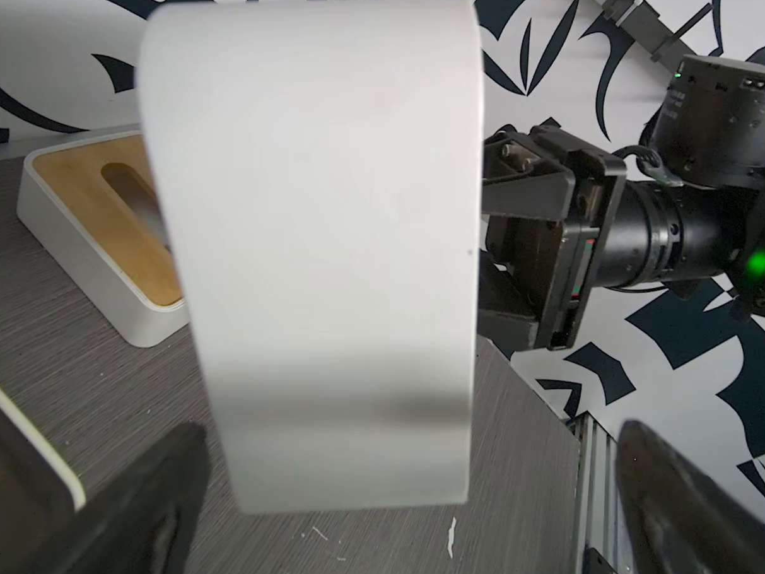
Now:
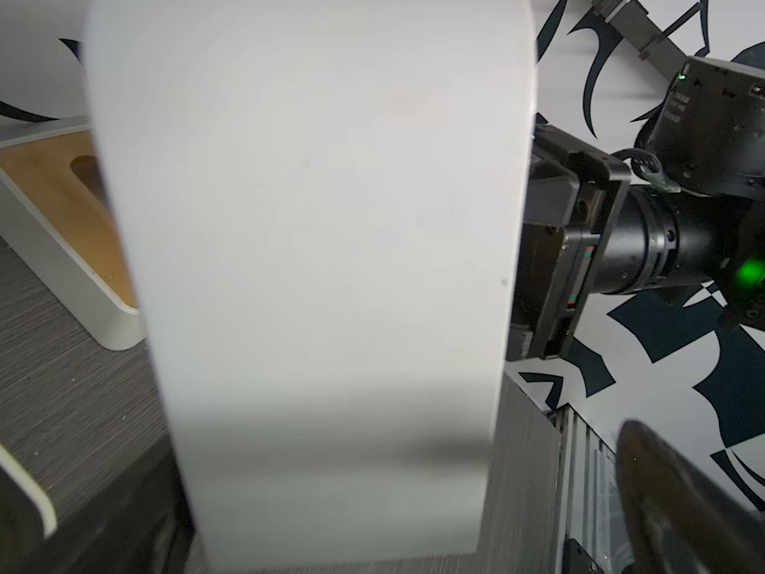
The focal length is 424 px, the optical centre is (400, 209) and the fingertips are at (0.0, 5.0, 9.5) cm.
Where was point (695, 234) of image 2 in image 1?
[699, 226]
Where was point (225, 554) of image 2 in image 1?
[250, 496]
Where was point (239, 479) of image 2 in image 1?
[262, 427]
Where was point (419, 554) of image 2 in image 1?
[410, 503]
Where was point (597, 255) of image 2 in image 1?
[598, 248]
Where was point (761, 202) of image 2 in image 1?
out of view
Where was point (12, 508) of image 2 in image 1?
[46, 489]
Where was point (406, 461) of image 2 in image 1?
[391, 416]
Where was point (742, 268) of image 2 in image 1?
[751, 259]
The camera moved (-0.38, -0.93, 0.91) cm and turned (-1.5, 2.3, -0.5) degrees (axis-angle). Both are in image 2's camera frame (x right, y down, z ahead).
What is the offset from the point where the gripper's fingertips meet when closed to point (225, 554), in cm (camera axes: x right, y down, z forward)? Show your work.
Same point in image 1: (250, 496)
Lens distortion: small
Corrected for the turn = (250, 496) rotated by (1.5, -2.3, 0.5) degrees = (231, 483)
Shift in y = 483 - 554 = -71 px
Pixels from centre = 483 - 209 = 274 px
Depth = (focal length × move down - pixels from centre × move ahead) / shift = (424 × (-0.93) - 274 × 0.91) / (-71) = (-394.32 - 249.34) / (-71) = -643.66 / (-71) = 9.1 cm
Right of the camera ≈ -3.8 cm
Down from the camera ≈ 6.9 cm
Offset = (right, down, depth) - fingertips = (-3.8, 6.9, 9.1) - (0.0, 5.0, 9.5) = (-3.8, 1.9, -0.4) cm
Between the fingers? maybe
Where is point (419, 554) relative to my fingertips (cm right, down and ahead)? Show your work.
Same point in image 1: (410, 503)
Lens distortion: small
Corrected for the turn = (410, 503) rotated by (1.5, -2.3, 0.5) degrees = (390, 487)
Shift in y = 487 - 554 = -67 px
Pixels from centre = 487 - 209 = 278 px
Depth = (focal length × move down - pixels from centre × move ahead) / shift = (424 × (-0.93) - 278 × 0.91) / (-67) = (-394.32 - 252.98) / (-67) = -647.3 / (-67) = 9.7 cm
Right of the camera ≈ 0.4 cm
Down from the camera ≈ 7.4 cm
Offset = (right, down, depth) - fingertips = (0.4, 7.4, 9.7) - (0.0, 5.0, 9.5) = (0.4, 2.4, 0.2) cm
Between the fingers? no
